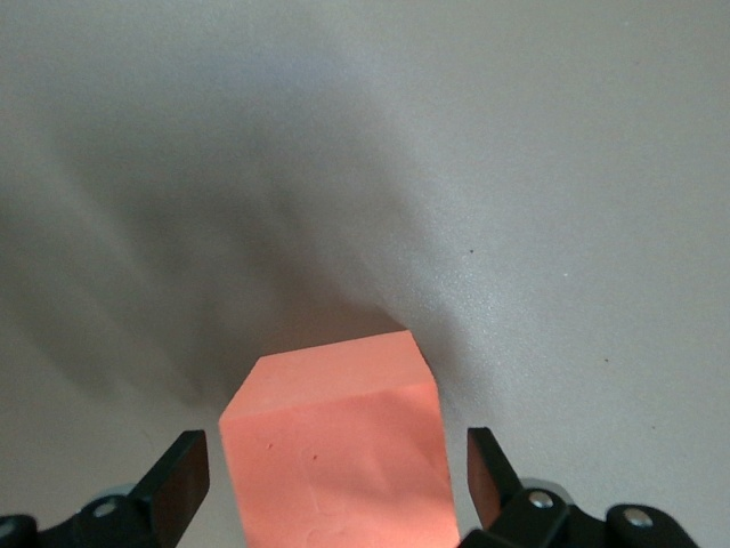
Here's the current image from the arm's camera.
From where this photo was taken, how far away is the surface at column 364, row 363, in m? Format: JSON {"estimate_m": 0.142}
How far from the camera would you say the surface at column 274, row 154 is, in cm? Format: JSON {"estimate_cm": 16.8}
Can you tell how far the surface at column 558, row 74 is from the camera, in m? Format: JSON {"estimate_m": 0.168}
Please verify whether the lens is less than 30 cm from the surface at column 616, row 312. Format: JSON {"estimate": true}
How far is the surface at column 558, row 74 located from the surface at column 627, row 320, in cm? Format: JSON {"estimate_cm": 10.2}
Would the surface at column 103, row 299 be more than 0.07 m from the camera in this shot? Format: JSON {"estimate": true}
